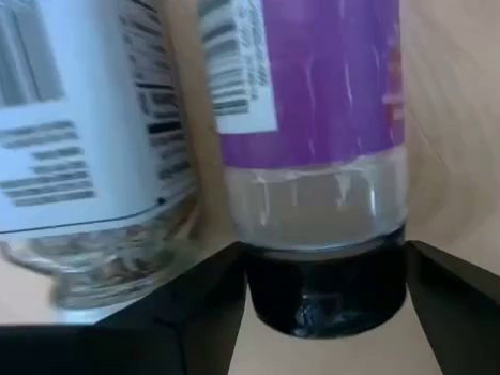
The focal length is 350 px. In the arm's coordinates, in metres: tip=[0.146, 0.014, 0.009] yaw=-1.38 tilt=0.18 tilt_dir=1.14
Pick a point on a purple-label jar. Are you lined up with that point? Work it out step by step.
Purple-label jar: at (316, 128)
Spot straight below the gripper: (325, 253)
Gap right in the image ≈ -0.001 m
Gap up in the image ≈ 0.041 m
Image right, in the arm's axes = (cos(yaw), sin(yaw)) = (cos(-1.38), sin(-1.38)) = (0.190, -0.982)
Image up, in the arm's axes = (-sin(yaw), cos(yaw)) = (0.982, 0.190)
Move = gap right * image right + gap up * image up = -0.001 * (0.190, -0.982) + 0.041 * (0.982, 0.190) = (0.040, 0.009) m
New position = tip + move = (0.146, 0.014) + (0.040, 0.009) = (0.186, 0.023) m
Distance to move = sqrt(0.040^2 + 0.009^2) = 0.041 m
Lined up (within 0.02 m)? 0.041 >= 0.02, so no
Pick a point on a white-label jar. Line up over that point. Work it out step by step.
White-label jar: at (65, 139)
Spot straight below the gripper: (325, 253)
Gap right in the image ≈ -0.054 m
Gap up in the image ≈ 0.038 m
Image right, in the arm's axes = (cos(yaw), sin(yaw)) = (cos(-1.38), sin(-1.38)) = (0.190, -0.982)
Image up, in the arm's axes = (-sin(yaw), cos(yaw)) = (0.982, 0.190)
Move = gap right * image right + gap up * image up = -0.054 * (0.190, -0.982) + 0.038 * (0.982, 0.190) = (0.027, 0.060) m
New position = tip + move = (0.146, 0.014) + (0.027, 0.060) = (0.173, 0.074) m
Distance to move = sqrt(0.027^2 + 0.060^2) = 0.066 m
Lined up before the move (within 0.02 m)? 0.066 >= 0.02, so no
